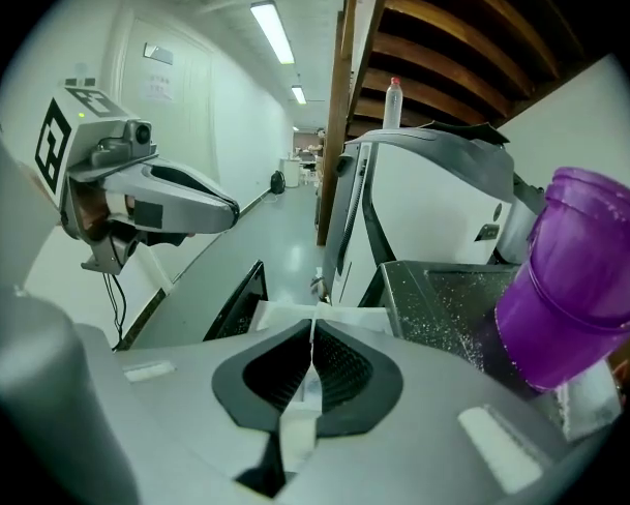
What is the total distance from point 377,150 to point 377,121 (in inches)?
44.84

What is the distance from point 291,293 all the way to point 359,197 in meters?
0.929

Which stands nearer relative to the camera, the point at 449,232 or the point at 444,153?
the point at 444,153

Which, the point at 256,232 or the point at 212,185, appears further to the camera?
the point at 256,232

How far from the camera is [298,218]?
2.334 metres

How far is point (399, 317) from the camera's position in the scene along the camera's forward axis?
119 millimetres

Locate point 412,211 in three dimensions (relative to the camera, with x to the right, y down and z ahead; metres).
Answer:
(0.236, -0.097, 0.336)

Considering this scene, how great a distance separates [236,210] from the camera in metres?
0.115

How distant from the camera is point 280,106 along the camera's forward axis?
281.9cm

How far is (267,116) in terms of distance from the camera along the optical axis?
7.812 feet

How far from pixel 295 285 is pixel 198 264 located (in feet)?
3.331

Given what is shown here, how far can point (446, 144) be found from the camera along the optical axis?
0.769 feet

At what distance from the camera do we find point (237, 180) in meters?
2.008

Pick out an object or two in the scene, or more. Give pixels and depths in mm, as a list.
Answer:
- pulled-out white drawer (359, 313): 176 mm

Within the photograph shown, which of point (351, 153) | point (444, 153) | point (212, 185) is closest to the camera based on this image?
point (212, 185)

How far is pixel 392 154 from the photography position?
1.118ft

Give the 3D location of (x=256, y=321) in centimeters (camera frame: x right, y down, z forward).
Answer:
(-6.3, 7.4, 15.6)

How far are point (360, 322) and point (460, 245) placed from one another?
0.346m
